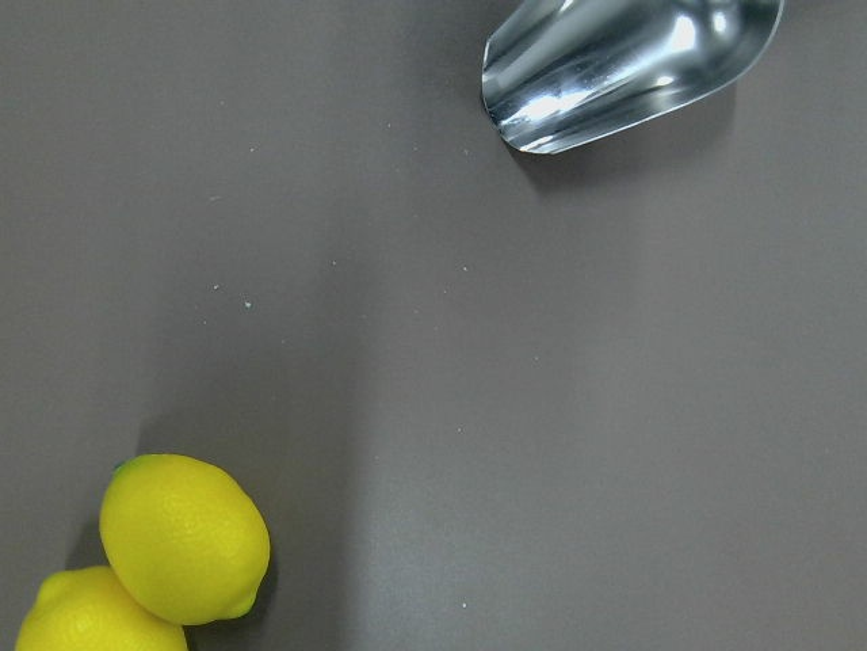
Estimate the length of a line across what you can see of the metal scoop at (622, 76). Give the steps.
True size ≈ 12.2 cm
Edges: (482, 76), (738, 76)
Size in pixels = 738 - 482 = 256 px
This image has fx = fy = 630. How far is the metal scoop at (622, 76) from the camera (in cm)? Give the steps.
Distance = focal length * true size / size in pixels = 630 * 12.2 / 256 = 30.0 cm
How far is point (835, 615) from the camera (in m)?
0.331
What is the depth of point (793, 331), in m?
0.331
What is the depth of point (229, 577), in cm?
28.2
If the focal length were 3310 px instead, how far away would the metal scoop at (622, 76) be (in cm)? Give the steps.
Distance = focal length * true size / size in pixels = 3310 * 12.2 / 256 = 157.7 cm
